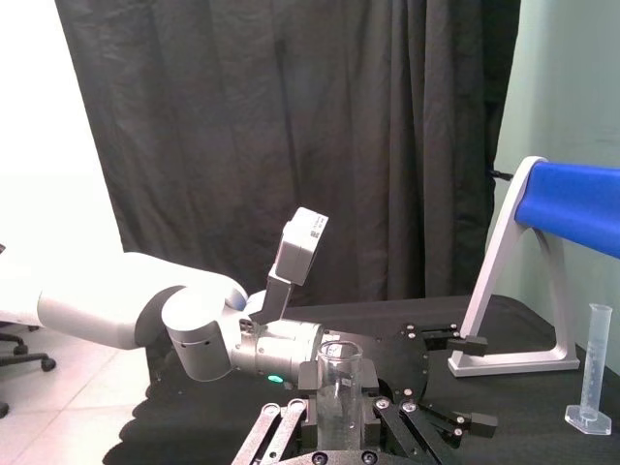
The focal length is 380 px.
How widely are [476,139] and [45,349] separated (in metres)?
2.408

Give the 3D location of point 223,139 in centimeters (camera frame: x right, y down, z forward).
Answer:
(-27.8, -30.7, 117.2)

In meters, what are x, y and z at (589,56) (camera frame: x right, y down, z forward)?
(0.603, -0.399, 0.828)

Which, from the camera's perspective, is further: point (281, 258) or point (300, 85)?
point (300, 85)

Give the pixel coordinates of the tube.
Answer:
[339, 388]

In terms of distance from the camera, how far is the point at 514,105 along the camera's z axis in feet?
3.722

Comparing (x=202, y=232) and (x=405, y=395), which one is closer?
(x=405, y=395)

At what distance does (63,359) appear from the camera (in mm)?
1987

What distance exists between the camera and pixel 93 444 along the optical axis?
140.0 centimetres

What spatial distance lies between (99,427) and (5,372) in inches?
33.08

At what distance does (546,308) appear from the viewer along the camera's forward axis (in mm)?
1072

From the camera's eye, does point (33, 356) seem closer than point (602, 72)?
No

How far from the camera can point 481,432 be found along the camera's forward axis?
0.925 feet

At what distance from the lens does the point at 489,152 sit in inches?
39.13

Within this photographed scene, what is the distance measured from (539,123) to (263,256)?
2.915 feet

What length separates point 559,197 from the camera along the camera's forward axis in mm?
377

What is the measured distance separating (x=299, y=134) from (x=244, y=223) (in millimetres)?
333

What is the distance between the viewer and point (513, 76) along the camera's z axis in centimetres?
112.7
